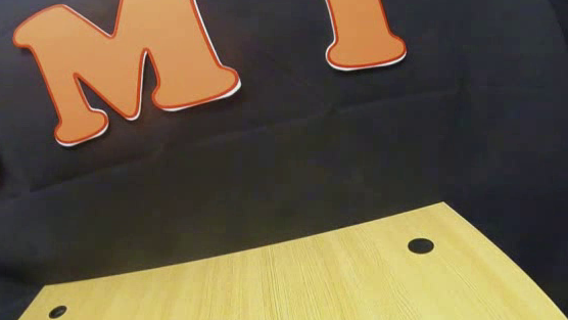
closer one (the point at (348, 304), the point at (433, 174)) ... point at (348, 304)
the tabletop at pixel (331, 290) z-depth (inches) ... 19.6
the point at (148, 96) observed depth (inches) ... 20.3
